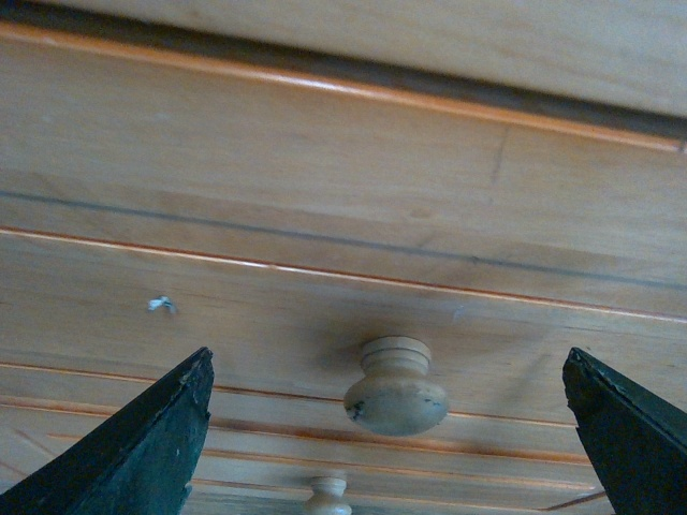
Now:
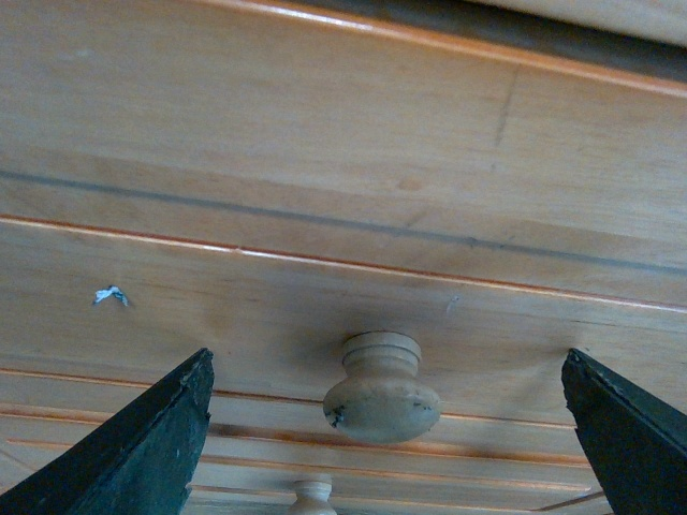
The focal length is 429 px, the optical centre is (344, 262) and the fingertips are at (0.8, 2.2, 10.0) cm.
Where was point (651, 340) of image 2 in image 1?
[638, 345]
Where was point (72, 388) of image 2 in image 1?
[115, 387]
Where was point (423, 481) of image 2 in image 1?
[433, 478]
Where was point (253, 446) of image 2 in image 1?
[275, 443]
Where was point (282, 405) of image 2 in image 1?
[304, 402]
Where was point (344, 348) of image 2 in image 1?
[362, 350]
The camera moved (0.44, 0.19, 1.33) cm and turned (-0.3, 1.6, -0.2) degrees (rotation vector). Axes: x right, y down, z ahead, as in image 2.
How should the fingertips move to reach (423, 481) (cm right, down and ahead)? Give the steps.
In image 1: (433, 478)
Lens distortion: small, but the parallax is too slight for a reliable depth
Depth ≈ 20.5 cm
Right of the camera = (x − centre x) × depth ÷ focal length = (423 − 344) × 20.5 ÷ 429 = 3.8 cm
Down from the camera = (y − centre y) × depth ÷ focal length = (481 − 262) × 20.5 ÷ 429 = 10.5 cm
Offset = (right, down, depth) − fingertips = (3.8, 10.5, 20.5) − (0.8, 2.2, 10.0) = (3.0, 8.3, 10.5) cm
Is that point where the fingertips would close? no
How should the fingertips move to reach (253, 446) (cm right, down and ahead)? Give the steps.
In image 1: (275, 443)
Lens distortion: small
Without the rotation = (275, 443) rotated by (0.3, -1.6, 0.2) degrees = (262, 441)
Parallax in x = 262 − 253 = 9 px, too small to triangulate
Depth ≈ 17.1 cm
Right of the camera = (x − centre x) × depth ÷ focal length = (253 − 344) × 17.1 ÷ 429 = -3.6 cm
Down from the camera = (y − centre y) × depth ÷ focal length = (446 − 262) × 17.1 ÷ 429 = 7.3 cm
Offset = (right, down, depth) − fingertips = (-3.6, 7.3, 17.1) − (0.8, 2.2, 10.0) = (-4.4, 5.1, 7.1) cm
Is that point where the fingertips would close? no
